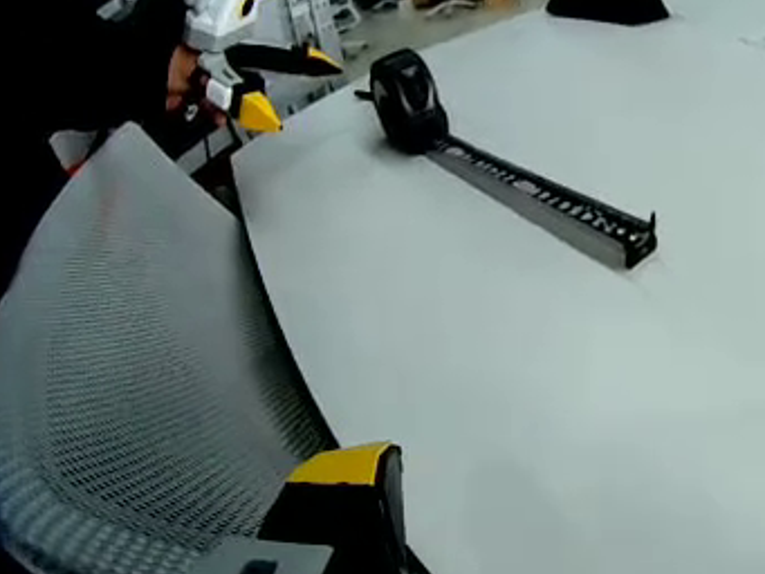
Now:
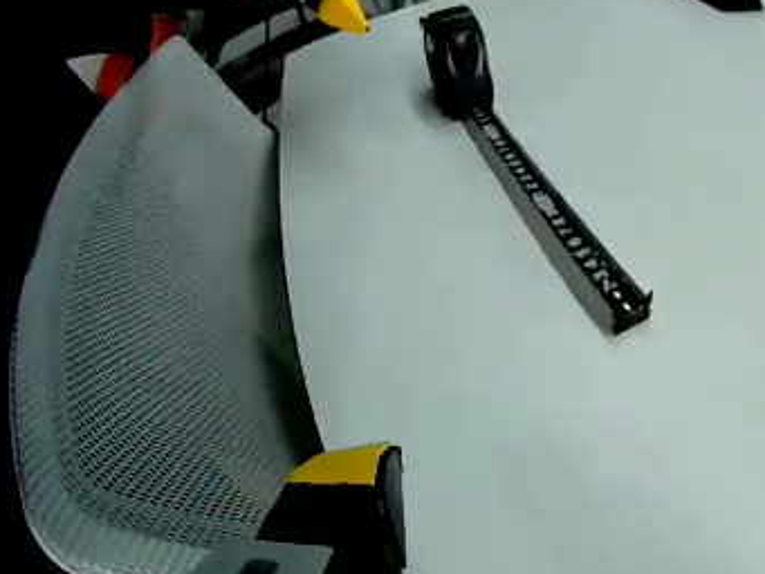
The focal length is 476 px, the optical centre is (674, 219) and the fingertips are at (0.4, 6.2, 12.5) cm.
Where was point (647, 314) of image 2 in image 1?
[655, 242]
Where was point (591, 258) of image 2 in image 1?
[585, 212]
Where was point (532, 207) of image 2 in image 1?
[514, 193]
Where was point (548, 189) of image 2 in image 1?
[525, 175]
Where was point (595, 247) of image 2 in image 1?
[586, 203]
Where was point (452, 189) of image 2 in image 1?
[423, 208]
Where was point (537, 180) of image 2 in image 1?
[512, 172]
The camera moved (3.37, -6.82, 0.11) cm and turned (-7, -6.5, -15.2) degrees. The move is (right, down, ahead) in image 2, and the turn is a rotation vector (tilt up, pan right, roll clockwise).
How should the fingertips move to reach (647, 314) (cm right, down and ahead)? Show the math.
In image 1: (655, 242)
Lens distortion: small
With the camera's turn undone = (655, 242) rotated by (7, 6.5, 15.2) degrees = (711, 186)
Parallax in y = 186 - 314 = -128 px
Pixels from centre = 186 - 219 = -33 px
Depth = (focal length * move down - pixels from centre * move ahead) / parallax = (476 * (-6.82) - (-33) * 0.11) / (-128) = (-3246.32 - (-3.63)) / (-128) = -3242.69 / (-128) = 25.3 cm
Right of the camera = (x - centre x) * depth / focal length = (647 - 674) * 25.3 / 476 = -1.4 cm
Down from the camera = (y - centre y) * depth / focal length = (314 - 219) * 25.3 / 476 = 5.0 cm
From the fingertips = (right, down, depth) - fingertips = (-1.4, 5.0, 25.3) - (0.4, 6.2, 12.5) = (-1.8, -1.2, 12.8) cm
Is that point where the fingertips would close? no
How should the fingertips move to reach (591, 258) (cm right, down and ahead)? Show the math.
In image 1: (585, 212)
Lens distortion: small
With the camera's turn undone = (585, 212) rotated by (7, 6.5, 15.2) degrees = (651, 139)
Parallax in y = 139 - 258 = -119 px
Pixels from centre = 139 - 219 = -80 px
Depth = (focal length * move down - pixels from centre * move ahead) / parallax = (476 * (-6.82) - (-80) * 0.11) / (-119) = (-3246.32 - (-8.8)) / (-119) = -3237.52 / (-119) = 27.2 cm
Right of the camera = (x - centre x) * depth / focal length = (591 - 674) * 27.2 / 476 = -4.7 cm
Down from the camera = (y - centre y) * depth / focal length = (258 - 219) * 27.2 / 476 = 2.2 cm
From the fingertips = (right, down, depth) - fingertips = (-4.7, 2.2, 27.2) - (0.4, 6.2, 12.5) = (-5.1, -4.0, 14.7) cm
Is that point where the fingertips would close? no
